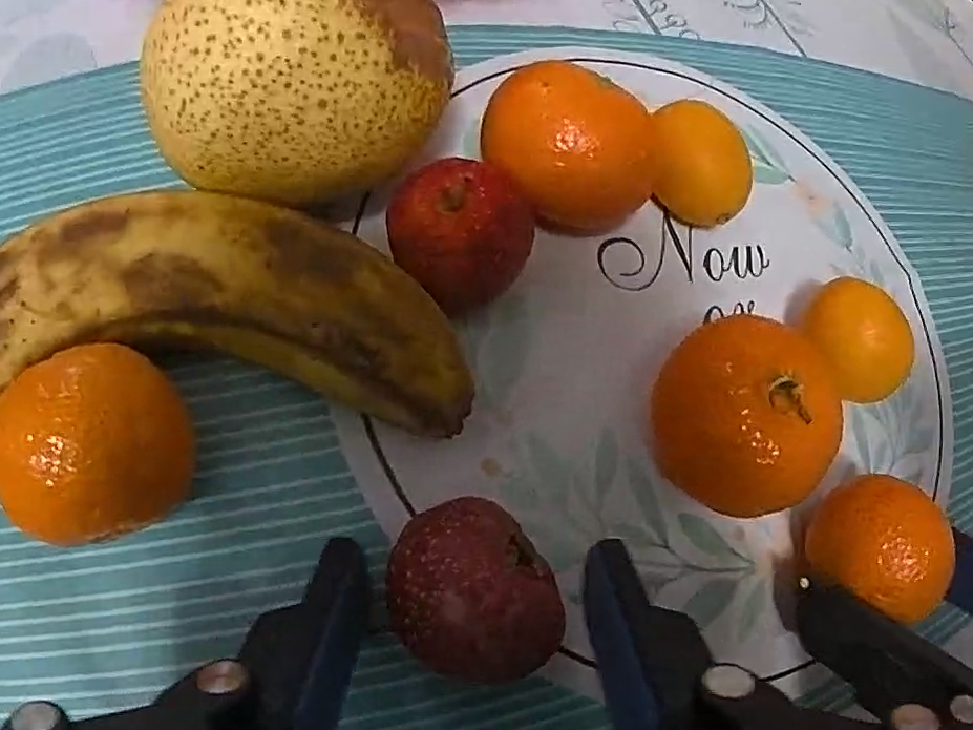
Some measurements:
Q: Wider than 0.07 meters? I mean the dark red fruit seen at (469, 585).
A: Nope.
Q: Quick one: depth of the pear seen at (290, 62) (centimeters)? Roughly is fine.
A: I'd estimate 10 centimeters.
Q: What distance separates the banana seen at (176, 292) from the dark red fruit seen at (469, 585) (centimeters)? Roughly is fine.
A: It comes to 8 centimeters.
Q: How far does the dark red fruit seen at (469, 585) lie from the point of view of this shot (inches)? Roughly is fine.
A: About 4 inches.
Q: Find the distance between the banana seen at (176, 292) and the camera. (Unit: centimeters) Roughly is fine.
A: Looks like 11 centimeters.
